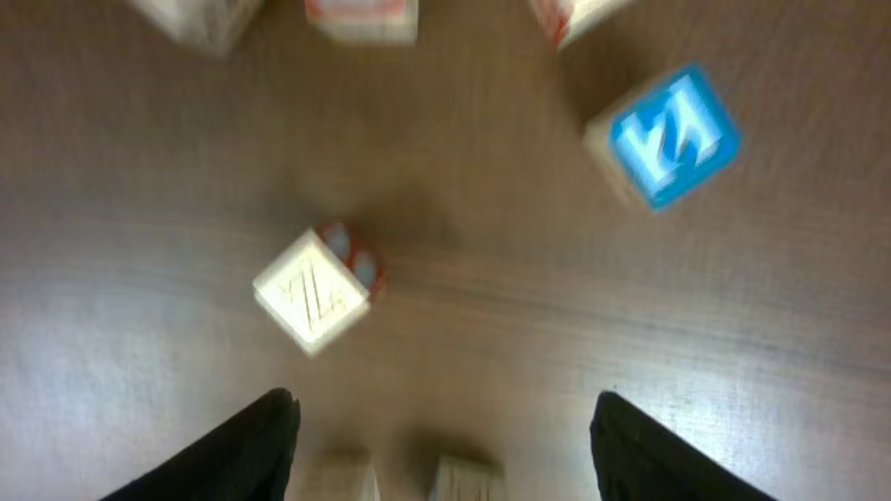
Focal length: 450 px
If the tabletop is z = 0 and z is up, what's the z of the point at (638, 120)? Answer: 31 mm.
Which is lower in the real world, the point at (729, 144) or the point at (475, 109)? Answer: The point at (475, 109).
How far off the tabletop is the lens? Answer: 172 mm.
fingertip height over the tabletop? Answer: 88 mm.
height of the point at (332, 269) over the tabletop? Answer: 31 mm.
